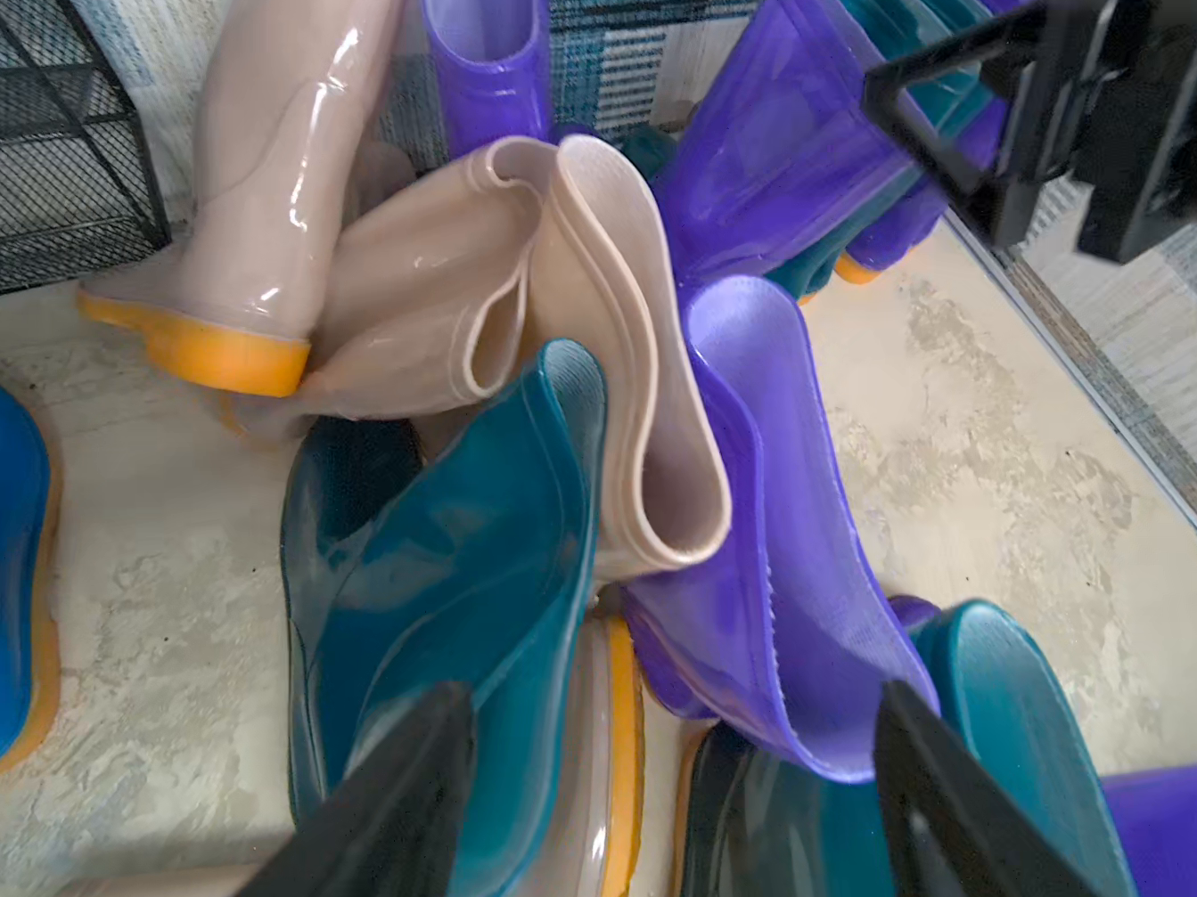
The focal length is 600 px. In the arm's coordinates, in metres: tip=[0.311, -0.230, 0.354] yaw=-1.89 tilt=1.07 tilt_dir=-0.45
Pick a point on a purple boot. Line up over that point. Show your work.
Purple boot: at (775, 521)
Where the gripper would land: (559, 771)
Error right in the picture: about 0.051 m
Error up in the picture: about 0.061 m
Picture right, in the arm's axes = (cos(yaw), sin(yaw)) = (cos(-1.89), sin(-1.89)) = (-0.314, -0.949)
Picture up, in the arm's axes = (-sin(yaw), cos(yaw)) = (0.949, -0.314)
Move = error right * picture right + error up * picture up = 0.051 * (-0.314, -0.949) + 0.061 * (0.949, -0.314) = (0.042, -0.068) m
New position = tip + move = (0.311, -0.230) + (0.042, -0.068) = (0.353, -0.298) m
Length of the move = sqrt(0.042^2 + (-0.068)^2) = 0.080 m
Lined up already (within 0.02 m)? 0.080 >= 0.02, so no
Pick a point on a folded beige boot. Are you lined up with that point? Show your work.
Folded beige boot: at (593, 333)
Where the gripper would land: (559, 771)
Error right in the picture: about -0.014 m, after correcting for the viewing angle (in raw pixels, the point is right of the landing spot)
Error up in the picture: about 0.138 m
Picture right, in the arm's axes = (cos(yaw), sin(yaw)) = (cos(-1.89), sin(-1.89)) = (-0.314, -0.949)
Picture up, in the arm's axes = (-sin(yaw), cos(yaw)) = (0.949, -0.314)
Move = error right * picture right + error up * picture up = -0.014 * (-0.314, -0.949) + 0.138 * (0.949, -0.314) = (0.135, -0.030) m
New position = tip + move = (0.311, -0.230) + (0.135, -0.030) = (0.446, -0.260) m
Length of the move = sqrt(0.135^2 + (-0.030)^2) = 0.138 m
Lined up (within 0.02 m)? 0.138 >= 0.02, so no
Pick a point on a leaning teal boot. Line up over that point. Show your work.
Leaning teal boot: at (443, 596)
Where the gripper would land: (559, 771)
Error right in the picture: about -0.062 m
Error up in the picture: about 0.055 m
Picture right, in the arm's axes = (cos(yaw), sin(yaw)) = (cos(-1.89), sin(-1.89)) = (-0.314, -0.949)
Picture up, in the arm's axes = (-sin(yaw), cos(yaw)) = (0.949, -0.314)
Move = error right * picture right + error up * picture up = -0.062 * (-0.314, -0.949) + 0.055 * (0.949, -0.314) = (0.072, 0.042) m
New position = tip + move = (0.311, -0.230) + (0.072, 0.042) = (0.383, -0.188) m
Length of the move = sqrt(0.072^2 + 0.042^2) = 0.083 m
Lined up already (within 0.02 m)? 0.083 >= 0.02, so no
